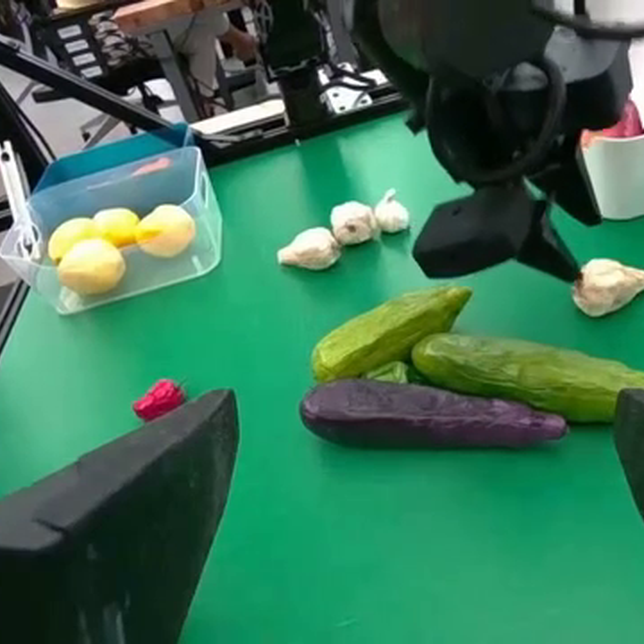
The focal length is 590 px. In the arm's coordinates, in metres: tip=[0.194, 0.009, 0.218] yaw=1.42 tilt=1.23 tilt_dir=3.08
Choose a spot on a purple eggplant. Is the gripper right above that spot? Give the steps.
Purple eggplant: pixel (426, 415)
Where the gripper would land: below the image
Offset right in the image: about -0.030 m
Offset up in the image: about 0.169 m
Image right, in the arm's axes = (cos(yaw), sin(yaw)) = (cos(1.42), sin(1.42)) = (0.150, 0.989)
Image up, in the arm's axes = (-sin(yaw), cos(yaw)) = (-0.989, 0.150)
Move = offset right * image right + offset up * image up = -0.030 * (0.150, 0.989) + 0.169 * (-0.989, 0.150) = (-0.172, -0.004) m
Target = tip + move = (0.194, 0.009) + (-0.172, -0.004) = (0.022, 0.005) m
Distance to move = sqrt((-0.172)^2 + (-0.004)^2) = 0.172 m
Lined up (within 0.02 m)? 0.172 >= 0.02, so no
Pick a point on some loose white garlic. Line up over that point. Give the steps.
Loose white garlic: pixel (614, 283)
Where the gripper would land: below the image
Offset right in the image: about 0.116 m
Offset up in the image: about 0.274 m
Image right, in the arm's axes = (cos(yaw), sin(yaw)) = (cos(1.42), sin(1.42)) = (0.150, 0.989)
Image up, in the arm's axes = (-sin(yaw), cos(yaw)) = (-0.989, 0.150)
Move = offset right * image right + offset up * image up = 0.116 * (0.150, 0.989) + 0.274 * (-0.989, 0.150) = (-0.254, 0.156) m
Target = tip + move = (0.194, 0.009) + (-0.254, 0.156) = (-0.060, 0.165) m
Distance to move = sqrt((-0.254)^2 + 0.156^2) = 0.298 m
Lined up before moving (within 0.02 m)? 0.298 >= 0.02, so no
